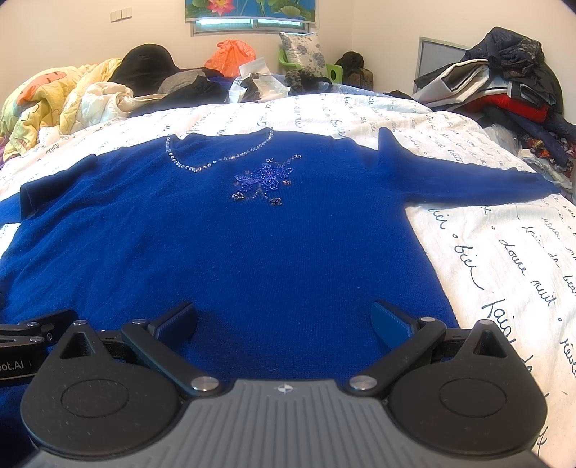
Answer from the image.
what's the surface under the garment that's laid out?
It's a bed with a white sheet that has dark script-like writing on it.

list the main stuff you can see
blue top, bed, piles of clothes, bags, pillow, window

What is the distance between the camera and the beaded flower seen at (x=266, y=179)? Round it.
Approximately 26 cm.

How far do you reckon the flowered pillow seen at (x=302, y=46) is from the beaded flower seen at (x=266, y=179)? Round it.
Approximately 234 cm.

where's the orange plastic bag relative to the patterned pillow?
The orange bag is to the left of the patterned pillow.

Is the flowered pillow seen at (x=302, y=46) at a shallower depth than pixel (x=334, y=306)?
No.

